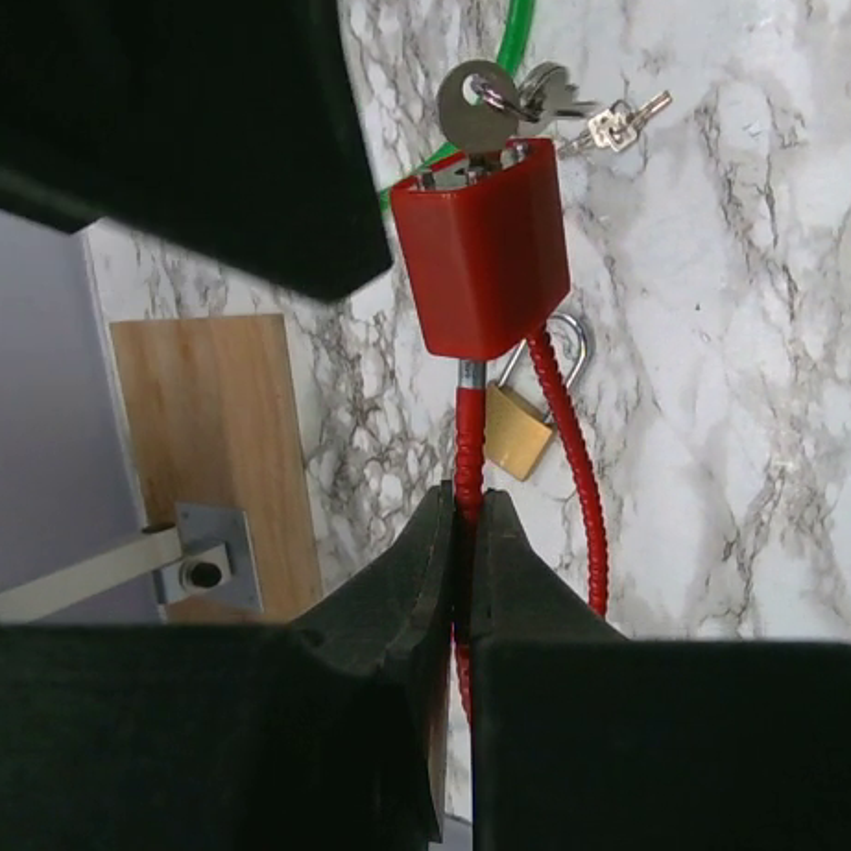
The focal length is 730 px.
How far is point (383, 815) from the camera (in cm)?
6.1
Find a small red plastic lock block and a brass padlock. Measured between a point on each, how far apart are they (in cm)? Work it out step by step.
Small red plastic lock block: pixel (484, 242), depth ≈ 11.6 cm
Brass padlock: pixel (521, 434), depth ≈ 47.6 cm
Gap across the image ≈ 4.2 cm
Depth gap = 47.6 - 11.6 = 36.0 cm
Total distance = √(gap across the image² + depth gap²) = √(4.2² + 36.0²) = 36.2 cm
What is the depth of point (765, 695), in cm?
3.1
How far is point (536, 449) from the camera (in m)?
0.475
